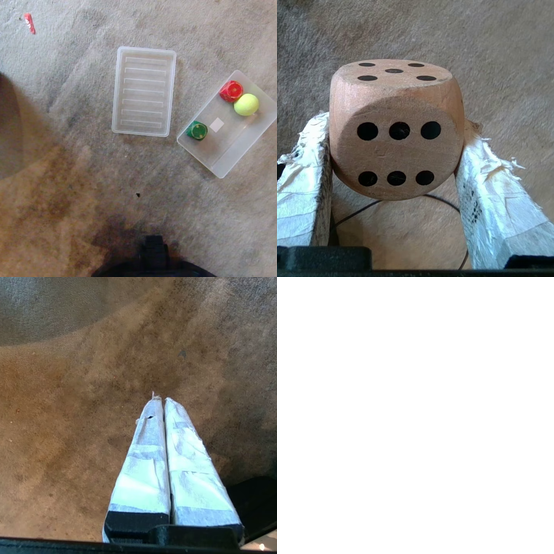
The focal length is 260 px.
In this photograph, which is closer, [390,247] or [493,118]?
[493,118]

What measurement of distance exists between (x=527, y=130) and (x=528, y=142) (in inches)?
1.14

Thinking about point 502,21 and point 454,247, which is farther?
point 454,247

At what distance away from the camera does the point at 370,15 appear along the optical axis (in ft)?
1.471

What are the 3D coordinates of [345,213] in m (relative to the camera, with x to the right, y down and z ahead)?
(-0.166, 0.178, 0.601)

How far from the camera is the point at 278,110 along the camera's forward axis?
1.587 feet

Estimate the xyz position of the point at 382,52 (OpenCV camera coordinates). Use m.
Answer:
(-0.062, -0.158, 0.474)

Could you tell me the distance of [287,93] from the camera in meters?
0.474

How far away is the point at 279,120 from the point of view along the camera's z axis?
491 millimetres

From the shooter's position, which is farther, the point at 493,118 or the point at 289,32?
the point at 493,118

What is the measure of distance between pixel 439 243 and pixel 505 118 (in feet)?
1.123

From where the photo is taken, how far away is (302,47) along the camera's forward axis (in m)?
0.448

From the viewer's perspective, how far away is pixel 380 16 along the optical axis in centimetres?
45.1

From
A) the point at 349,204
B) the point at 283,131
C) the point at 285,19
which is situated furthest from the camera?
the point at 349,204

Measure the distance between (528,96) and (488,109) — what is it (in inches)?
3.07

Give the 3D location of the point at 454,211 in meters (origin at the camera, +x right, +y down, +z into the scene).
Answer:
(0.088, 0.173, 0.642)

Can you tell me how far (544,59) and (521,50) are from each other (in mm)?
49

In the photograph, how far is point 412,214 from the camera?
628 mm

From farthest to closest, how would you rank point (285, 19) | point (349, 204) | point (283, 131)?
1. point (349, 204)
2. point (283, 131)
3. point (285, 19)

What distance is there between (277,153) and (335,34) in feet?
0.897

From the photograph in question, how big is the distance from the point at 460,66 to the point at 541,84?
0.161 metres

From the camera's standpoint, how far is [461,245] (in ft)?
2.243

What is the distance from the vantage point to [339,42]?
0.456m
